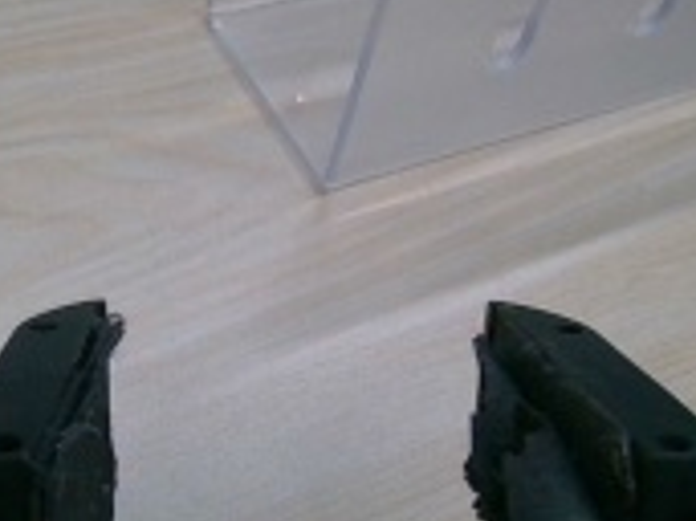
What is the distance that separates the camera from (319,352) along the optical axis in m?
0.172

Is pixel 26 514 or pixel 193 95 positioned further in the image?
pixel 193 95

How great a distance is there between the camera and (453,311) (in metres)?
0.185

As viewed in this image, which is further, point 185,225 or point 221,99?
point 221,99

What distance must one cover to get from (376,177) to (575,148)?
0.053 m

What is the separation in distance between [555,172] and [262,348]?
0.290ft

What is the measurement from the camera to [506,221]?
205mm

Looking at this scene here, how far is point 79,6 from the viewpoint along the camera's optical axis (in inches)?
8.64

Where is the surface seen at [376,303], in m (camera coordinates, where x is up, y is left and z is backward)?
(-0.009, -0.005, -0.182)

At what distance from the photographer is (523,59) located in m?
0.194

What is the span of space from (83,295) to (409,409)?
66 mm

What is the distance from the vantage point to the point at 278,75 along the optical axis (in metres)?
0.217

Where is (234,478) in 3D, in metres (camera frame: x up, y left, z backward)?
(-0.038, 0.020, -0.151)

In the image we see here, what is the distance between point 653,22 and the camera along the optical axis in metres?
0.208

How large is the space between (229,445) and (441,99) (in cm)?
8.5

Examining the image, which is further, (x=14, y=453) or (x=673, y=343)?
(x=673, y=343)

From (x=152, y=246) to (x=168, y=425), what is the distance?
4.1 cm

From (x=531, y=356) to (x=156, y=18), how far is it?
15.9 cm

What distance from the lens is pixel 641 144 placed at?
0.756ft

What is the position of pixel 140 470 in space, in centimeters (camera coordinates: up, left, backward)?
(-3.6, 3.6, -14.8)

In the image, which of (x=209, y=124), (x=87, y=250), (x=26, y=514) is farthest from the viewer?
(x=209, y=124)

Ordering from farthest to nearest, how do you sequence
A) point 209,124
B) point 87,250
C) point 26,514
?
point 209,124
point 87,250
point 26,514

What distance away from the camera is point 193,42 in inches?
8.67
